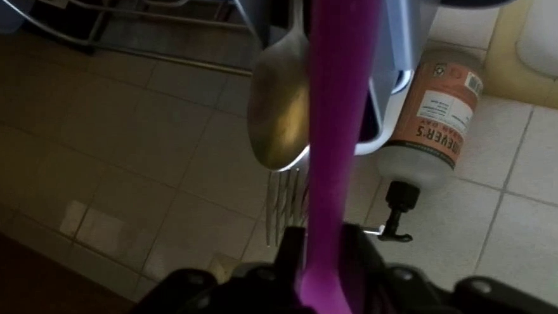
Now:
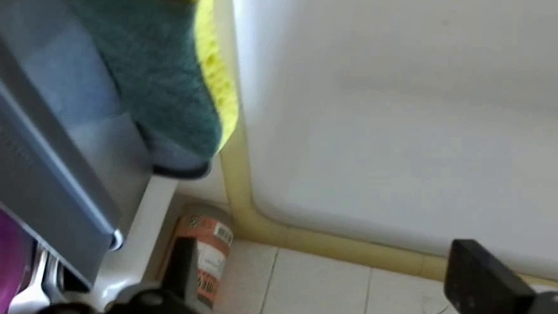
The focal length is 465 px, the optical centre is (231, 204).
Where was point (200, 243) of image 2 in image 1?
[447, 96]
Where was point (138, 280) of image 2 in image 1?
[388, 135]
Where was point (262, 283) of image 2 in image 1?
[509, 147]
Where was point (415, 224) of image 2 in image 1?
out of view
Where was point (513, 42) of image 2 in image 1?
out of view
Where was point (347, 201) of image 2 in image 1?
out of view
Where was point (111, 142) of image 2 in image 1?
out of view
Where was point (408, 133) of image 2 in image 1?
out of view
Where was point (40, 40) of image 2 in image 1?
out of view
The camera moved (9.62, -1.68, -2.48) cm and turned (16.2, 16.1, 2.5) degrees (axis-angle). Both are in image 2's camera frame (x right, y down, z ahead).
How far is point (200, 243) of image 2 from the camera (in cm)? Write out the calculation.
Match in image 1: (447, 96)
Lens distortion: small
With the camera's turn undone = (447, 96) rotated by (-16.2, -16.1, -2.5) degrees = (298, 228)
Parallax in x = 298 − 200 = 98 px
Pixels from centre = 298 − 231 = 67 px
Depth = (focal length × move right − pixels from centre × move ahead) ÷ parallax = (465 × 9.62 − 67 × (-2.48)) ÷ 98 = (4473.3 − (-166.16)) ÷ 98 = 4639.46 ÷ 98 = 47.3 cm
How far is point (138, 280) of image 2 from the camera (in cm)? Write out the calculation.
Match in image 1: (388, 135)
Lens distortion: small
With the camera's turn undone = (388, 135) rotated by (-16.2, -16.1, -2.5) degrees = (251, 265)
Parallax in x = 251 − 138 = 113 px
Pixels from centre = 251 − 231 = 20 px
Depth = (focal length × move right − pixels from centre × move ahead) ÷ parallax = (465 × 9.62 − 20 × (-2.48)) ÷ 113 = (4473.3 − (-49.6)) ÷ 113 = 4522.9 ÷ 113 = 40.0 cm
